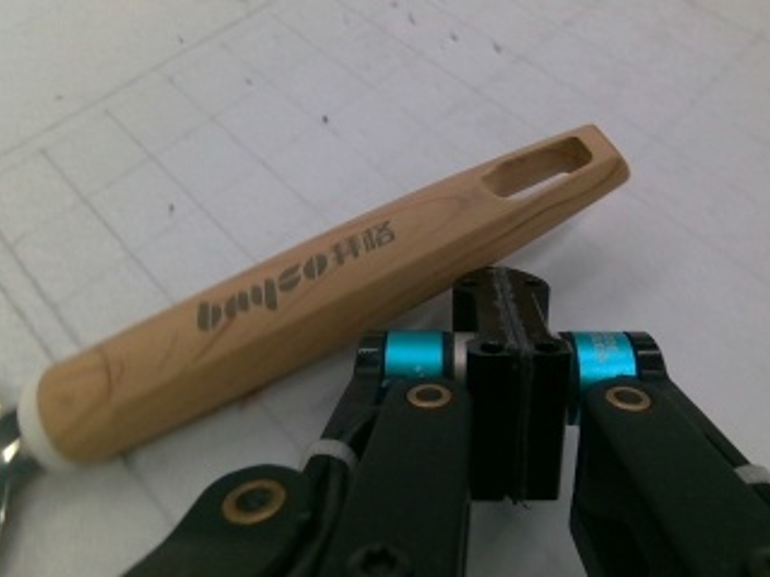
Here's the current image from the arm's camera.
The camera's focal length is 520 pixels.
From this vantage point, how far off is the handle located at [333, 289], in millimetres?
Approximately 99 mm.

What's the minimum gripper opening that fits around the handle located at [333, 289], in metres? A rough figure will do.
About 0.02 m across.

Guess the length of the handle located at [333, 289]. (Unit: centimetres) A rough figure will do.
That's around 12 cm.

